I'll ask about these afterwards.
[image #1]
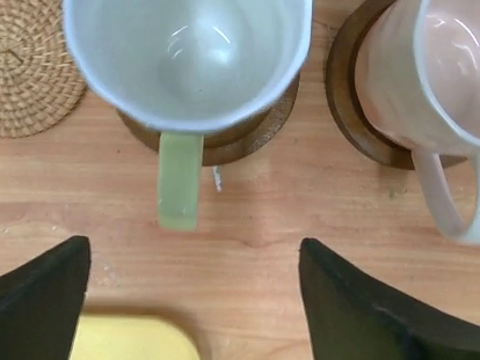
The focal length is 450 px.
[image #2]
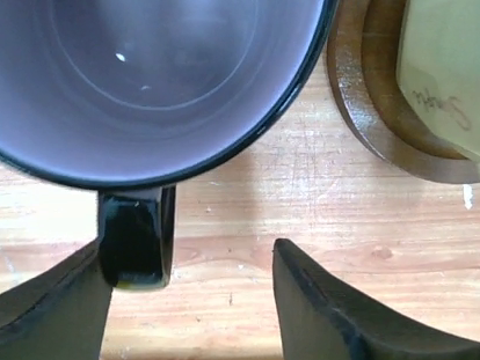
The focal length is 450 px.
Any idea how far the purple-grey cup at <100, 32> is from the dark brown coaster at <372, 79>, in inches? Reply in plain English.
Just about 4.0 in.

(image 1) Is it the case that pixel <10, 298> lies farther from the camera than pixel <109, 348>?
no

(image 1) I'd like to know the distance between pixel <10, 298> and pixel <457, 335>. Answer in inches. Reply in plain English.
That's roughly 3.3 in.

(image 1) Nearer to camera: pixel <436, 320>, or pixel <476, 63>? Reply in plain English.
pixel <436, 320>

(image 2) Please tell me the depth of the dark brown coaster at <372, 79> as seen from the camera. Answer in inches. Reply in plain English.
Estimated at 6.9 in.

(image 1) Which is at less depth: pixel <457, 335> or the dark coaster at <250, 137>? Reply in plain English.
The closer one is pixel <457, 335>.

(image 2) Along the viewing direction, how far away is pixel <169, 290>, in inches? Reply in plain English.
It's about 8.0 in away.

